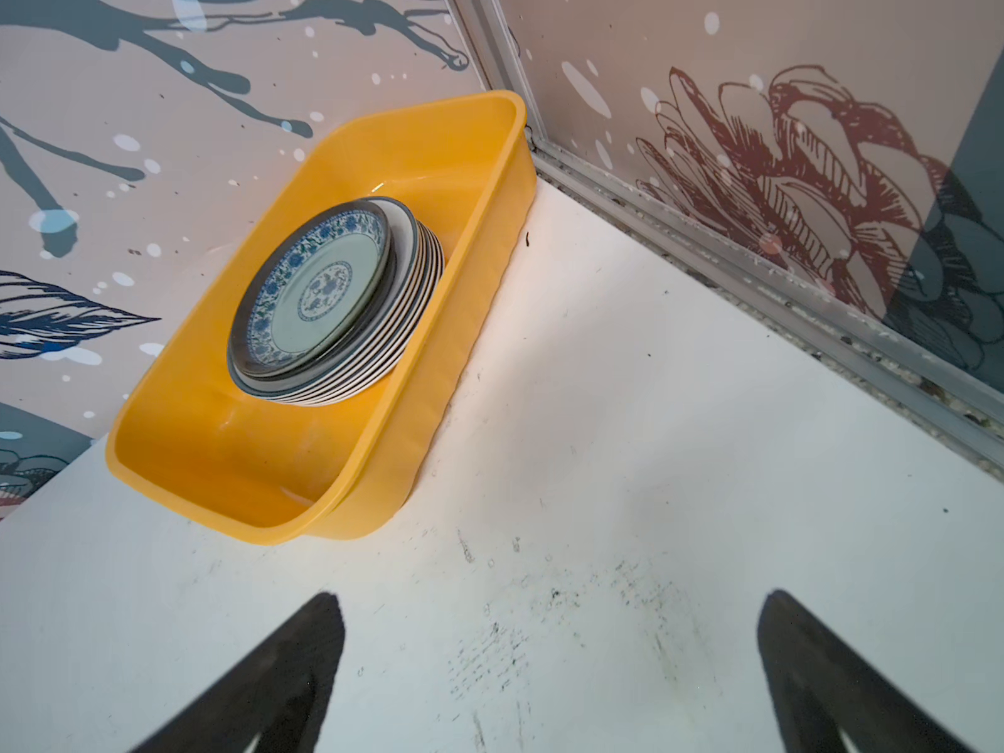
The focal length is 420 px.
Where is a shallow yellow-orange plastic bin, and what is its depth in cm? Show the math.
Location: (271, 472)
Endpoints: (224, 532), (440, 101)
Apparent span = √((440 - 224)² + (532 - 101)²) = 482 px
Actual span ≈ 35.1 cm
Depth = focal length × actual span / apparent span = 420 × 35.1 / 482 = 30.6 cm
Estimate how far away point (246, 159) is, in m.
0.404
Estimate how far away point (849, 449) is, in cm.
21.0
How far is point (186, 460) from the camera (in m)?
0.320
